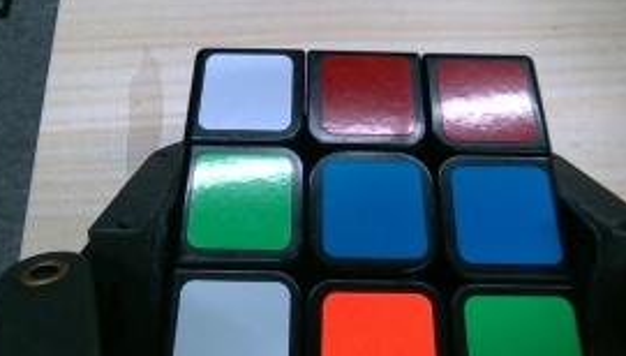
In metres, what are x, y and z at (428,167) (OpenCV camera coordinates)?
(0.017, -0.002, 0.073)

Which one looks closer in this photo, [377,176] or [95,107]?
[377,176]

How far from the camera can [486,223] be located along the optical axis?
0.068 metres

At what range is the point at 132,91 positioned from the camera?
0.151 meters

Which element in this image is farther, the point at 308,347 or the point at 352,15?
the point at 352,15

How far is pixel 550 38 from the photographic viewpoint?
161 millimetres

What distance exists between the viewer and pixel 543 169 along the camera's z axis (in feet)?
0.234

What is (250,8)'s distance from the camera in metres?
0.164

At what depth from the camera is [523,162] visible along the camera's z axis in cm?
7.2

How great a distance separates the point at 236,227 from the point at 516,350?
3.8 centimetres

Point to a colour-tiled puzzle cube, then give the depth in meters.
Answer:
[373,232], 0.067 meters

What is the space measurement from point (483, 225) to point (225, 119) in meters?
0.039

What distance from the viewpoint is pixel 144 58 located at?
155 millimetres

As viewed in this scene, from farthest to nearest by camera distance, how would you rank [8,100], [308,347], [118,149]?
1. [8,100]
2. [118,149]
3. [308,347]

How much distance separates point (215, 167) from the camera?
7.1 cm

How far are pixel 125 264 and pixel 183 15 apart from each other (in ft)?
0.386

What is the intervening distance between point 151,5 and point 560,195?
0.141 m

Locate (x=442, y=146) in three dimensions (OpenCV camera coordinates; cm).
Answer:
(1.9, -0.5, 7.2)
